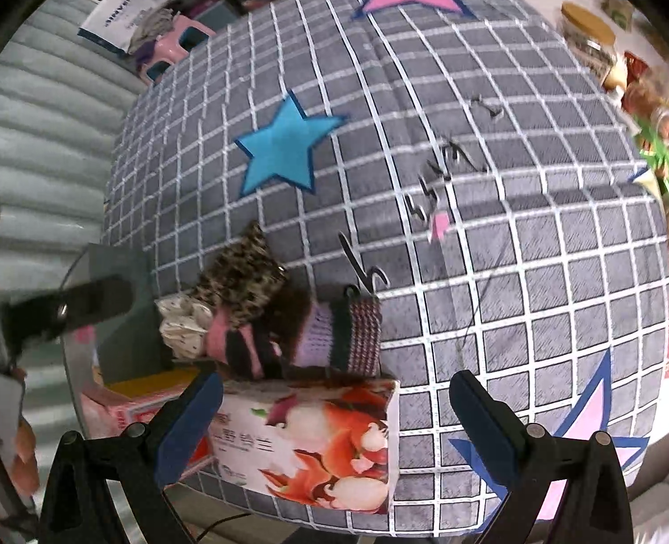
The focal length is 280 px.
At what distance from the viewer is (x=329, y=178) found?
0.232 m

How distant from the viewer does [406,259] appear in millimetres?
204

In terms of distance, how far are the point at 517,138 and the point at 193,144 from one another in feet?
1.210

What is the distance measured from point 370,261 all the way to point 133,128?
1.781 feet

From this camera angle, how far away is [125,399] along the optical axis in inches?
5.27

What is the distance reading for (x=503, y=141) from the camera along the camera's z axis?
181 millimetres

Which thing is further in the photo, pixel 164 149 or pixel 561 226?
pixel 164 149

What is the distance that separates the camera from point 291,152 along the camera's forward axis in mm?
249

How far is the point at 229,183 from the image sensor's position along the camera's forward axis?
0.894 ft

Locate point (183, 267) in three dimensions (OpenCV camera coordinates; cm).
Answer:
(-17.4, -0.8, 28.5)

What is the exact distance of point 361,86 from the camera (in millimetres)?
229

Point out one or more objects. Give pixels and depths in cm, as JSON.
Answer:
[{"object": "fruit-printed carton", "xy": [314, 442], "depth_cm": 15.0}, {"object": "grey grid-patterned mat", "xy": [488, 264], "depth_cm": 18.3}, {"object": "blue star", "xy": [283, 148], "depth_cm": 25.3}]

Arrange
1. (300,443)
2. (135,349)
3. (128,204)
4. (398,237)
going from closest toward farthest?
(300,443), (398,237), (135,349), (128,204)

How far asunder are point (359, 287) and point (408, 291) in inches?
1.52

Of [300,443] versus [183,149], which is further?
[183,149]

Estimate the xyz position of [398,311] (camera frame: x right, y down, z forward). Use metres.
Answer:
(0.049, 0.030, 0.204)

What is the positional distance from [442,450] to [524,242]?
0.177m

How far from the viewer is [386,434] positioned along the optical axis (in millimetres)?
139
